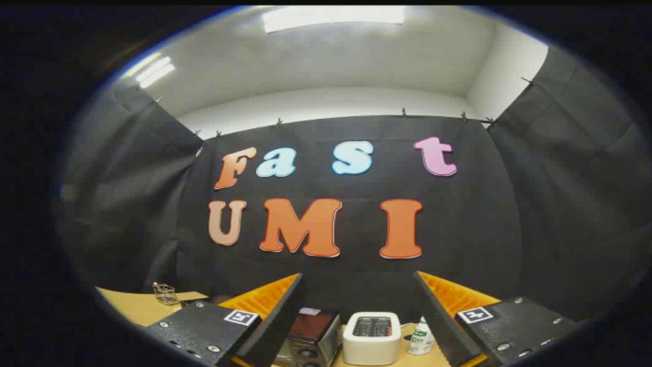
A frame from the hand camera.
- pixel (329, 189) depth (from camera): 912 mm
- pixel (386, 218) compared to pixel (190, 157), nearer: pixel (386, 218)
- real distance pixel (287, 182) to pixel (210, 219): 536 mm
